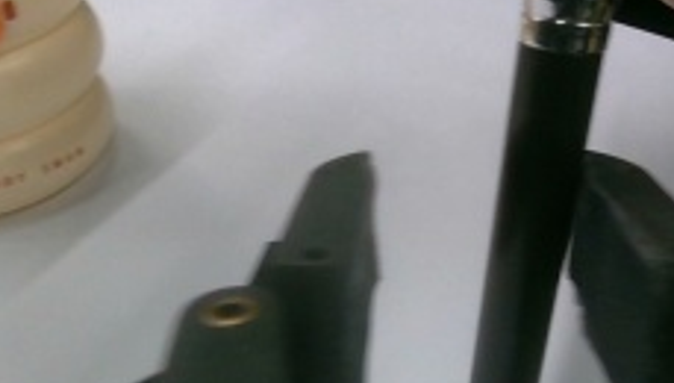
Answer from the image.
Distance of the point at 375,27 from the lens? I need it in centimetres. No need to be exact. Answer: Maybe 40 cm.
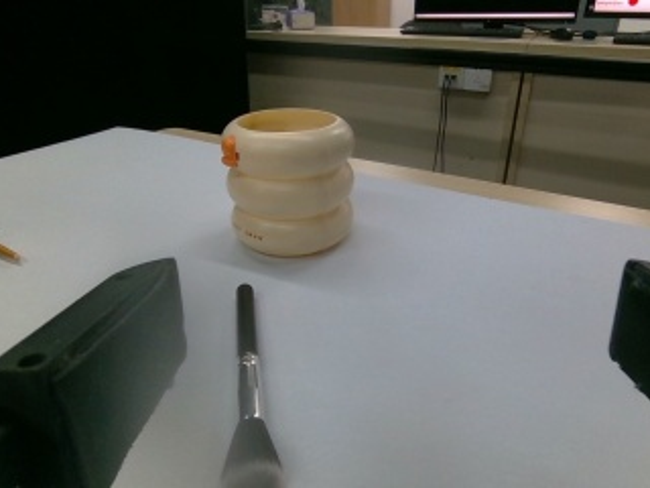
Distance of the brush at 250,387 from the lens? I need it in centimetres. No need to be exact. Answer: Maybe 23 cm.
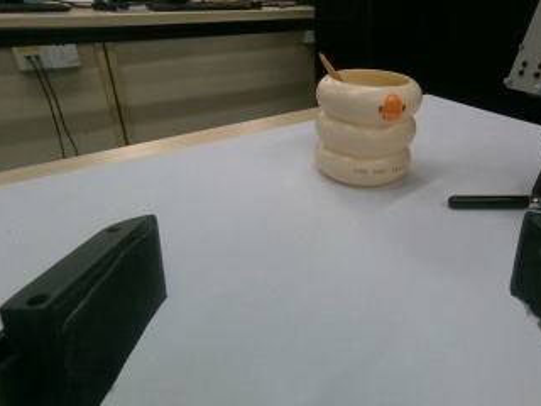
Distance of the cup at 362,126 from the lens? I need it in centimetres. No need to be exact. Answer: Maybe 33 cm.
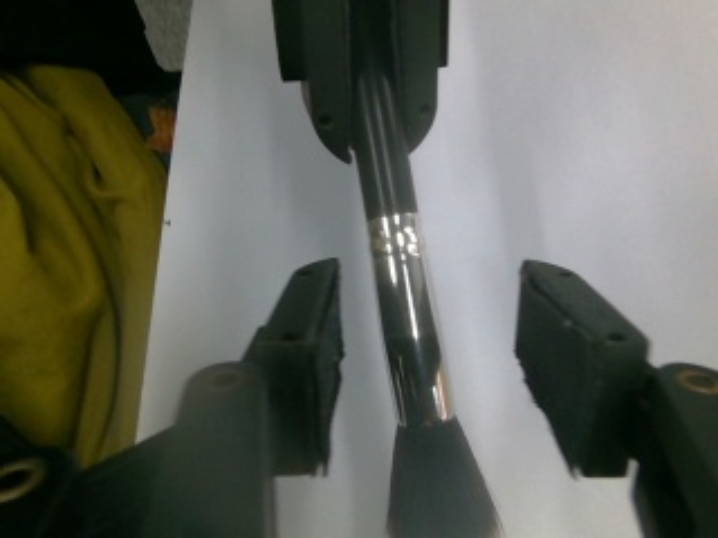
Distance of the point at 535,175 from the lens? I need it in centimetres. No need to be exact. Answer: Maybe 19 cm.
